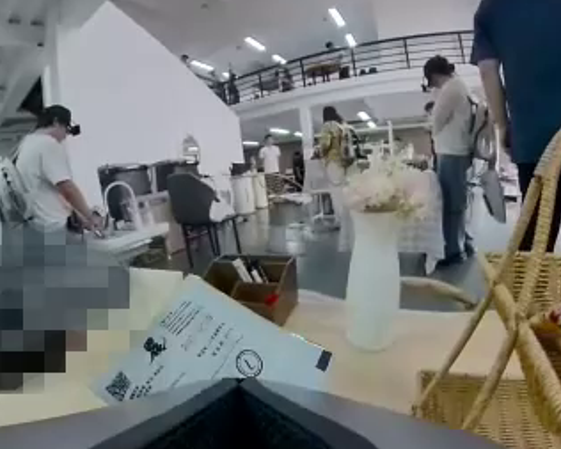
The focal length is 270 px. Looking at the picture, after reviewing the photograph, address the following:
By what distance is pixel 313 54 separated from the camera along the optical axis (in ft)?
17.901

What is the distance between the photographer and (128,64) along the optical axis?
2549 mm

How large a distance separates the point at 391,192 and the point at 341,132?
7.143 ft

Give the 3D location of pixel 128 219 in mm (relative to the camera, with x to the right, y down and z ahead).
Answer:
(-1121, -54, 1804)

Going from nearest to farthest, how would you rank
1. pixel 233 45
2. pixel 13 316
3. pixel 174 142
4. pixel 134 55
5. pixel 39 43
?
1. pixel 13 316
2. pixel 39 43
3. pixel 134 55
4. pixel 174 142
5. pixel 233 45

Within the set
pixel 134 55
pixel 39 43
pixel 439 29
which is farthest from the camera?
pixel 439 29

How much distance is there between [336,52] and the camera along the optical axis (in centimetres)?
525.5

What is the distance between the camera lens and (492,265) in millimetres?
199

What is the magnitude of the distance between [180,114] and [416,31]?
471.7 centimetres

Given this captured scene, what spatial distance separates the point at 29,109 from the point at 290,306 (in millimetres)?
4343

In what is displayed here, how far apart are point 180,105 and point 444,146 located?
10.730 feet

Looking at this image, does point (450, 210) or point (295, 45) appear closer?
point (450, 210)

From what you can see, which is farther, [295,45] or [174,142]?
[295,45]

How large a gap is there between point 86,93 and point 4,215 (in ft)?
5.117

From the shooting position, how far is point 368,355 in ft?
1.353

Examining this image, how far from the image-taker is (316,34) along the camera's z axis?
5.044 m

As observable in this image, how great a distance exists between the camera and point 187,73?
11.990 feet

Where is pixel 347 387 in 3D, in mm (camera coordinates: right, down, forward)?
(102, 234, 348)

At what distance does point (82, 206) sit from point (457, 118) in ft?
7.567

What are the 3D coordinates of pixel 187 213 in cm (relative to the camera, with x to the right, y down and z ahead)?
(-69.8, -8.6, 194.1)

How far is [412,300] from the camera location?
778 millimetres

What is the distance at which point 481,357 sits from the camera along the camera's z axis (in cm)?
36.1

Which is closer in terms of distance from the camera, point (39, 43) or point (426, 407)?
point (426, 407)
